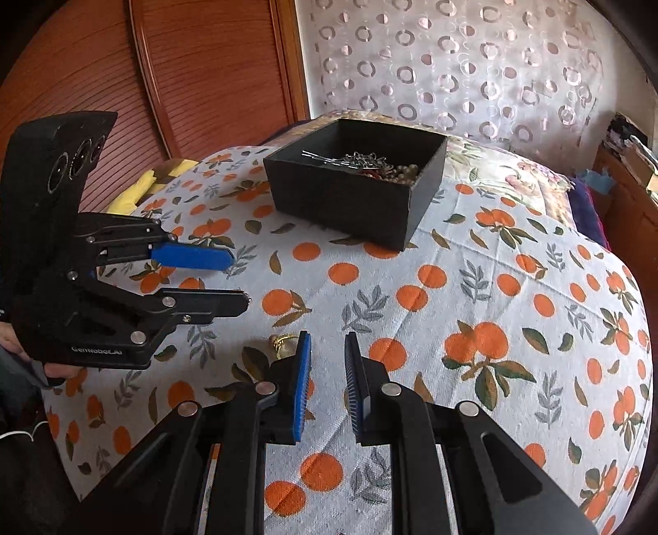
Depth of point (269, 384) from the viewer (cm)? Roughly 7.9 centimetres from the viewpoint.
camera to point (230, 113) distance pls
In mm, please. Maybe 846 millimetres.
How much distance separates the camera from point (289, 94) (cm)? Maybe 107.1 centimetres.
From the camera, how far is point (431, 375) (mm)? I'd estimate 124 millimetres.
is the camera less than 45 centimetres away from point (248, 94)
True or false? False
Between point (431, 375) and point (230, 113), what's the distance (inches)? approx 44.7 inches
